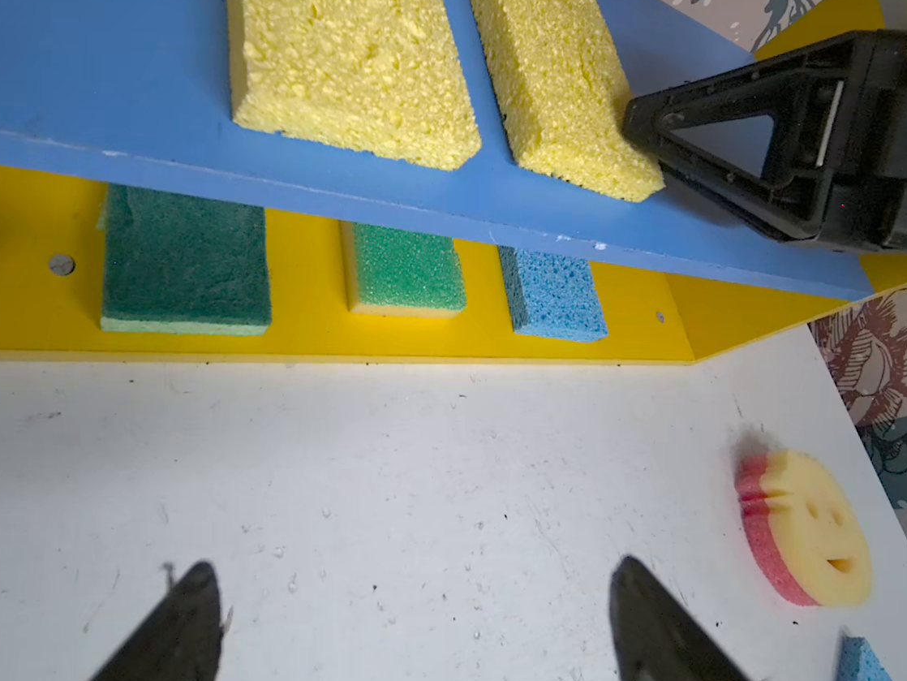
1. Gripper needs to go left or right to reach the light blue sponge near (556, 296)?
Right
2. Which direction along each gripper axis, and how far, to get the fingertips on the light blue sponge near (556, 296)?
0.098 meters to the right, 0.096 meters down, 0.265 meters forward
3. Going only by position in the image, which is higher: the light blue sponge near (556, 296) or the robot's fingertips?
The light blue sponge near (556, 296)
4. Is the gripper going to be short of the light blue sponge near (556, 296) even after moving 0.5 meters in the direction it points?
No
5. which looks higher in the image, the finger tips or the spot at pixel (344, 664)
The finger tips
